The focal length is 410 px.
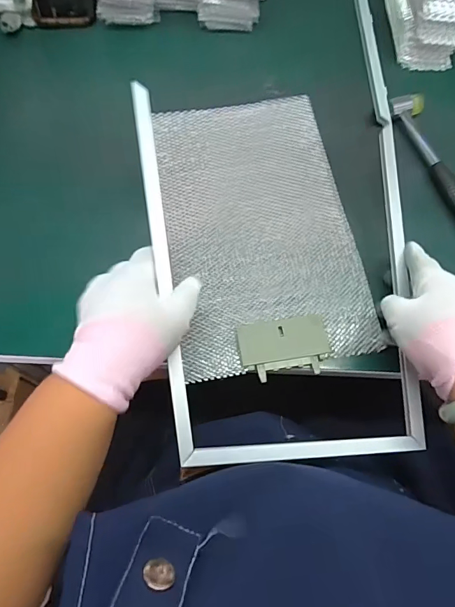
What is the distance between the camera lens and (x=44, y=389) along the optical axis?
0.963ft

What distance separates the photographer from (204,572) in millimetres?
185

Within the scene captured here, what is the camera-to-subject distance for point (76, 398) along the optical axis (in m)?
0.306

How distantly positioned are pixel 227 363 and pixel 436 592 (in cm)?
24.1

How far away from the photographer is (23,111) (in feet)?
1.713

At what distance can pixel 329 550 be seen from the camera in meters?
0.195

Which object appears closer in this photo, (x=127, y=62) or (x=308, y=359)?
(x=308, y=359)

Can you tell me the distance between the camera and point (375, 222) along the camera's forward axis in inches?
18.71

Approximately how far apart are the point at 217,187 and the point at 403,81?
1.022ft

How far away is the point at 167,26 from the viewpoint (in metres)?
0.573

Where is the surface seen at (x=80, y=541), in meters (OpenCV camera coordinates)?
(-0.067, 0.108, 0.188)

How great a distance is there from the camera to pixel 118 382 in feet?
0.937

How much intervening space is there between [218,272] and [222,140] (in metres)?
0.179

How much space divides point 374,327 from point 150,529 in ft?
0.957

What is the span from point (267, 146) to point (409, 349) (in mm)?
296

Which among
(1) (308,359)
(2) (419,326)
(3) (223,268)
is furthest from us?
(3) (223,268)

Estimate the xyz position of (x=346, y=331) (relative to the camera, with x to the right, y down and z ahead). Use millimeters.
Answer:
(118, 28, 409)

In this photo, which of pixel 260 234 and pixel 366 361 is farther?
pixel 260 234

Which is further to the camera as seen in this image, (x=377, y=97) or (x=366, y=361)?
(x=377, y=97)

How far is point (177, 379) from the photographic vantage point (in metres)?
0.338

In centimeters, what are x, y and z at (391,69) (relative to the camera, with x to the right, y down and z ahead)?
(22.4, -31.9, 56.2)

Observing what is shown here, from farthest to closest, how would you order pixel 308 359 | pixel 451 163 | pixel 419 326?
pixel 451 163
pixel 308 359
pixel 419 326

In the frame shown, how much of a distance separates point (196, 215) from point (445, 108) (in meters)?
0.364
